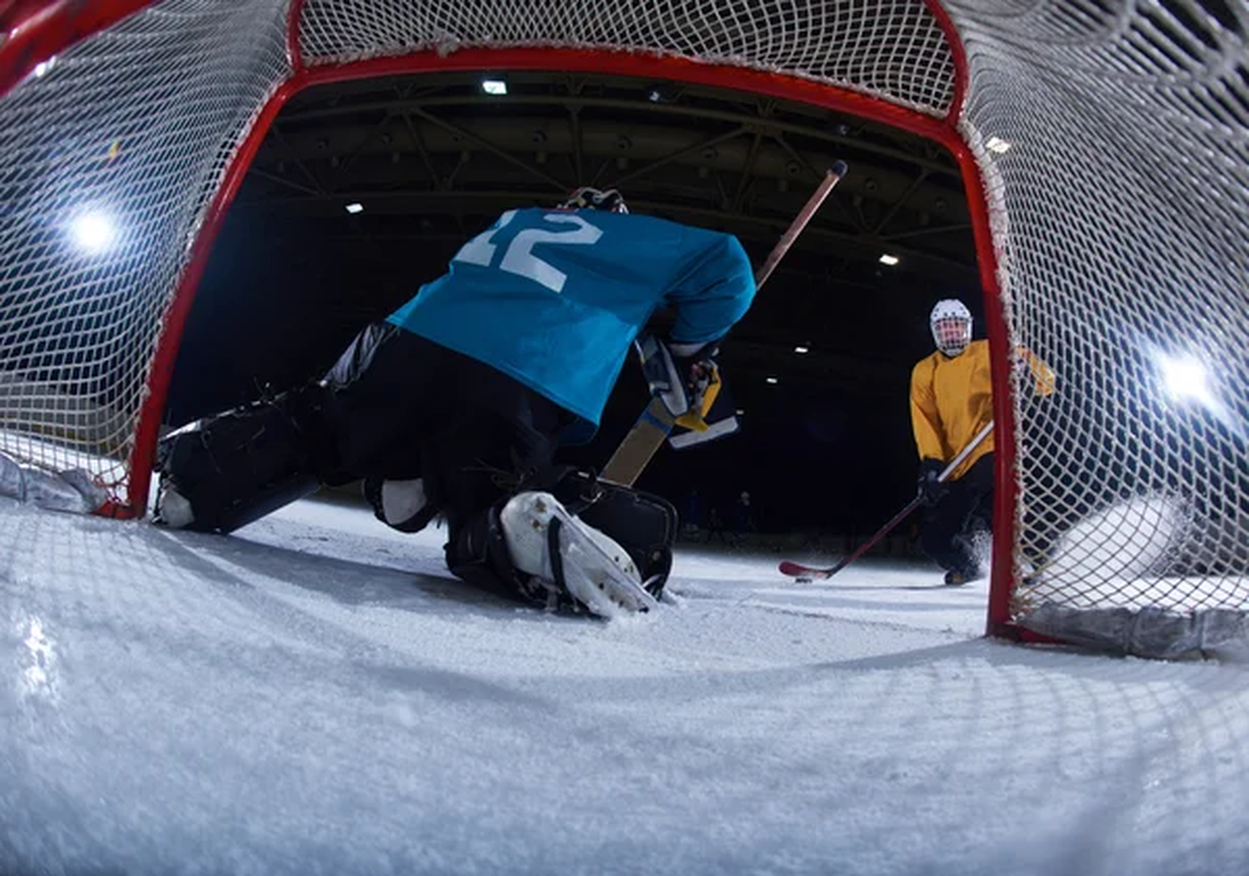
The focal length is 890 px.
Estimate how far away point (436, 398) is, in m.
1.796
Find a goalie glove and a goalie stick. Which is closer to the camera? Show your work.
Goalie glove: at (681, 377), depth: about 220.7 cm
Goalie stick: at (658, 410), depth: about 250.4 cm
Comparison: 220.7 < 250.4
Closer: goalie glove
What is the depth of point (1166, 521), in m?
1.680
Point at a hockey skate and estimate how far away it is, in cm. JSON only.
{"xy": [573, 556], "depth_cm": 155.5}
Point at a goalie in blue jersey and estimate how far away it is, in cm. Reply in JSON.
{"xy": [494, 406], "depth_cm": 173.2}
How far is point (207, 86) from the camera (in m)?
2.132
